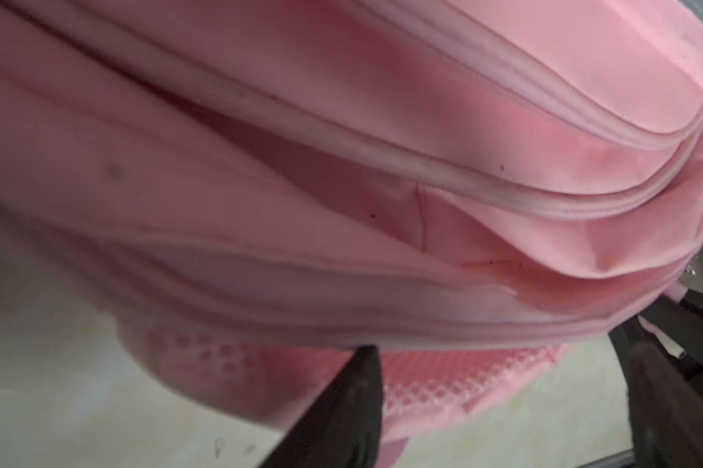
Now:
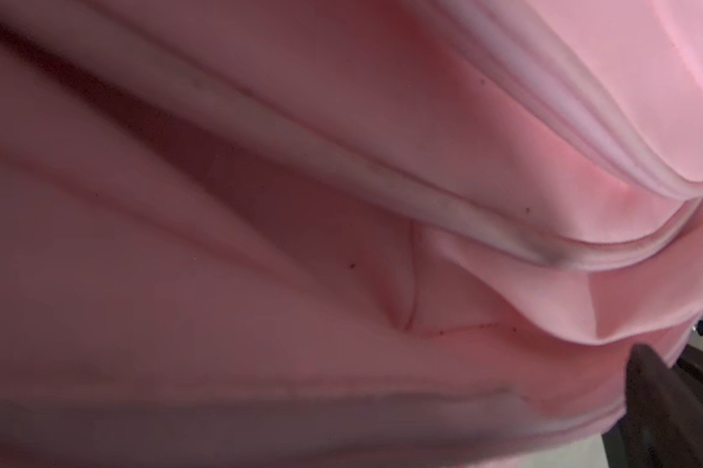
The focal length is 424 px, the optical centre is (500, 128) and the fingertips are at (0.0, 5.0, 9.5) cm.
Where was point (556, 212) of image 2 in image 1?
[530, 169]
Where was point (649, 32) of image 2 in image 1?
[587, 9]
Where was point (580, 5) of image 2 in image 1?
out of view
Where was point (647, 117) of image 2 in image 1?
[594, 81]
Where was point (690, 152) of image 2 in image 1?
[651, 107]
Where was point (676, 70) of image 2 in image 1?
[627, 38]
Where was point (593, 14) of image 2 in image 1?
[529, 3]
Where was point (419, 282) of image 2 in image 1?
[426, 227]
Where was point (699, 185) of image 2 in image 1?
[667, 135]
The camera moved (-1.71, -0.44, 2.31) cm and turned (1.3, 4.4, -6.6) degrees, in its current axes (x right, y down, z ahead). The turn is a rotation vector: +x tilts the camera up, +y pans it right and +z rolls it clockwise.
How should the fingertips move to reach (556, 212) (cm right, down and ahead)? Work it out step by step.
Same point in image 1: (530, 169)
Lens distortion: small
With the camera's turn undone = (530, 169) rotated by (-1.3, -4.4, 6.6) degrees = (492, 180)
Parallax in x = 492 − 556 = -64 px
Pixels from centre = 492 − 500 = -8 px
Depth = (focal length × move right − pixels from centre × move ahead) ÷ parallax = (424 × (-1.71) − (-8) × 2.31) ÷ (-64) = (-725.04 − (-18.48)) ÷ (-64) = -706.56 ÷ (-64) = 11.0 cm
Right of the camera ≈ 1.5 cm
Down from the camera ≈ 2.0 cm
From the fingertips = (right, down, depth) − fingertips = (1.5, 2.0, 11.0) − (0.0, 5.0, 9.5) = (1.5, -3.0, 1.5) cm
Is that point where the fingertips would close? no
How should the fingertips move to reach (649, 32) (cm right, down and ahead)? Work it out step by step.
Same point in image 1: (587, 9)
Lens distortion: small
With the camera's turn undone = (587, 9) rotated by (-1.3, -4.4, 6.6) degrees = (565, 30)
Parallax in x = 565 − 649 = -84 px
Pixels from centre = 565 − 500 = 65 px
Depth = (focal length × move right − pixels from centre × move ahead) ÷ parallax = (424 × (-1.71) − 65 × 2.31) ÷ (-84) = (-725.04 − 150.15) ÷ (-84) = -875.19 ÷ (-84) = 10.4 cm
Right of the camera ≈ 3.7 cm
Down from the camera ≈ -2.2 cm
From the fingertips = (right, down, depth) − fingertips = (3.7, -2.2, 10.4) − (0.0, 5.0, 9.5) = (3.7, -7.2, 0.9) cm
Is that point where the fingertips would close? no
